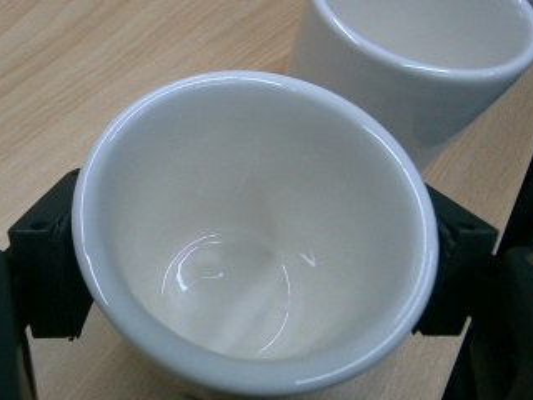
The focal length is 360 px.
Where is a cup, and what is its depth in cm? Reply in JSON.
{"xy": [255, 235], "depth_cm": 11.3}
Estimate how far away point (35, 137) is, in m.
0.154
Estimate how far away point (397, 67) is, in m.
0.086
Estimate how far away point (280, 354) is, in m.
0.096
